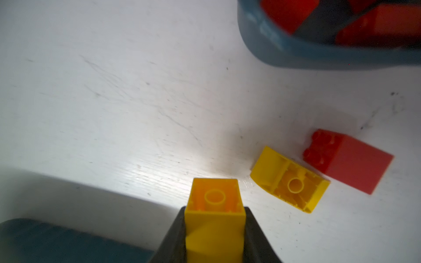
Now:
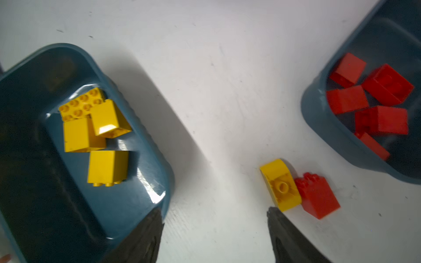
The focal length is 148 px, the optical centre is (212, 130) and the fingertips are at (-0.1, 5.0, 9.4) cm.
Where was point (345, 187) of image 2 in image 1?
[379, 105]
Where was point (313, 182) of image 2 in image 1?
[332, 150]
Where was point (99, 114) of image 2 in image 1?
out of view
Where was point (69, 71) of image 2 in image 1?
out of view
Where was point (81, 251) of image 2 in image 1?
out of view
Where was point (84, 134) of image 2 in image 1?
out of view
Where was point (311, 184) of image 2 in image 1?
[330, 155]
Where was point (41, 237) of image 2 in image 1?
out of view
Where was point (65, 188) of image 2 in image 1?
out of view
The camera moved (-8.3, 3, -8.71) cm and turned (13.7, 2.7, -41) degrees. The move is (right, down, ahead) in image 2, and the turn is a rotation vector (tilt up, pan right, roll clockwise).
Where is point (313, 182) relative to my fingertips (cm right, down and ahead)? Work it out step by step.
Match in image 1: (332, 150)
Lens distortion: small
Corrected for the turn = (332, 150) rotated by (-13.7, -2.7, 41) degrees = (277, 265)
Disparity in y = 265 - 182 = 83 px
Pixels from centre = 265 - 130 = 135 px
Depth = (focal length * move down - pixels from centre * move ahead) / disparity = (148 * 3 - 135 * (-8.71)) / 83 = (444 - (-1175.85)) / 83 = 1619.85 / 83 = 19.5 cm
Right of the camera: about 13.2 cm
Down from the camera: about 6.5 cm
Offset = (right, down, depth) - fingertips = (13.2, 6.5, 19.5) - (-0.1, 5.0, 9.4) = (13.3, 1.5, 10.1) cm
Between the fingers? no
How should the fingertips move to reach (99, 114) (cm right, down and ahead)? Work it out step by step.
Match in image 1: out of view, so can't triangulate
Estimated depth: about 19.8 cm
Right of the camera: about -15.3 cm
Down from the camera: about -2.0 cm
Offset = (right, down, depth) - fingertips = (-15.3, -2.0, 19.8) - (-0.1, 5.0, 9.4) = (-15.2, -7.0, 10.4) cm
Between the fingers? no
